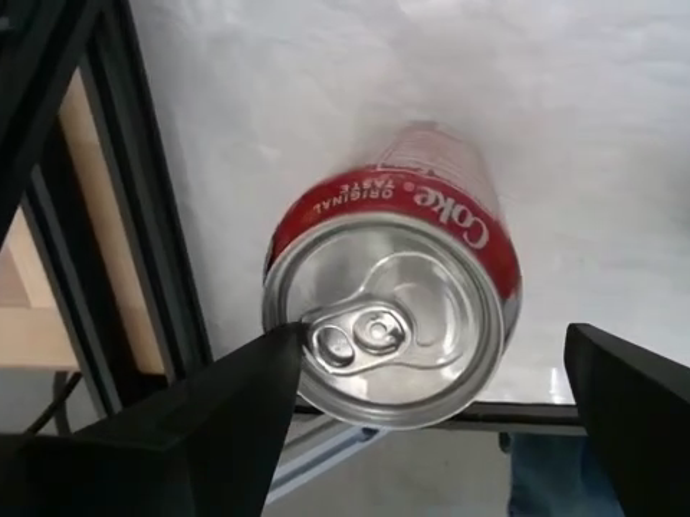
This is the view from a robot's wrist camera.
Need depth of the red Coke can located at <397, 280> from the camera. Around 10.1cm.
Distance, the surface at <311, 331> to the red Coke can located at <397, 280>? Around 2.3cm.
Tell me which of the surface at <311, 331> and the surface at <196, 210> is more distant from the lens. The surface at <196, 210>.
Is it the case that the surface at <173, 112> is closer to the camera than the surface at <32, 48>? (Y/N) N.
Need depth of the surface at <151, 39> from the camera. Around 21.4cm.
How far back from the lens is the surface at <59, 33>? Around 17.6cm.
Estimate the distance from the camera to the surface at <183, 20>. Around 20.8cm.
